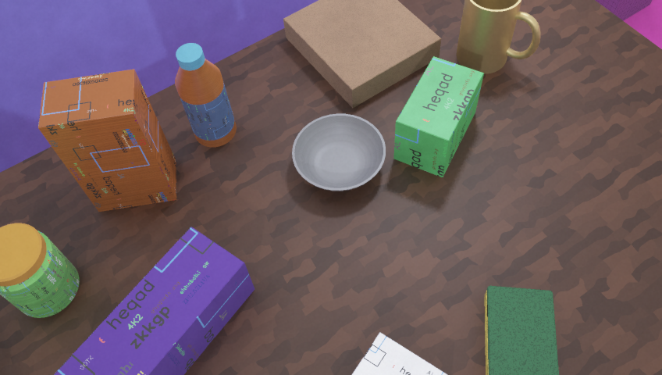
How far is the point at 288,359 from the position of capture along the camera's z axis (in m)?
0.670

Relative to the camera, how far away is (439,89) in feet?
2.475

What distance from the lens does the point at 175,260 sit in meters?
0.660

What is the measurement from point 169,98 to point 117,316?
34.6 cm

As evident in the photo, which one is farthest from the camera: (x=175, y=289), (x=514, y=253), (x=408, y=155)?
(x=408, y=155)

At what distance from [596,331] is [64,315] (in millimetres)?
576

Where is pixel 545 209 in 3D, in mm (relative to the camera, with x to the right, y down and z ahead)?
(251, 26, 748)

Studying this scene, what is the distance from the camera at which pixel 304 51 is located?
2.910ft

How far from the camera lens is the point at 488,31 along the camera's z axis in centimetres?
79.9

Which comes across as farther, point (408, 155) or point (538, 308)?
point (408, 155)

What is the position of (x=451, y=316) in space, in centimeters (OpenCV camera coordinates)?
(13.0, 13.8, 68.6)

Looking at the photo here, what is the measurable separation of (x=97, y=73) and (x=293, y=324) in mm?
657

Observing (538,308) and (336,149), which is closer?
(538,308)

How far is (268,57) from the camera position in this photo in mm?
901

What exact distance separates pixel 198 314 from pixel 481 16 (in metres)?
0.485

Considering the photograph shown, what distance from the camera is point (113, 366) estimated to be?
0.605 meters

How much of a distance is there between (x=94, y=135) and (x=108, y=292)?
184mm

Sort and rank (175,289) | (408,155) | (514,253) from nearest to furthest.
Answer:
(175,289) < (514,253) < (408,155)

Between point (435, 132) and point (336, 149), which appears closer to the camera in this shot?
point (435, 132)

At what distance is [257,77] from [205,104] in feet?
0.487

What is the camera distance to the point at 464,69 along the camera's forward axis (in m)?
0.769

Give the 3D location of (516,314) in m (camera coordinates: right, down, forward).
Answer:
(0.191, 0.131, 0.658)

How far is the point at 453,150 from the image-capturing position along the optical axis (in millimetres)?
779
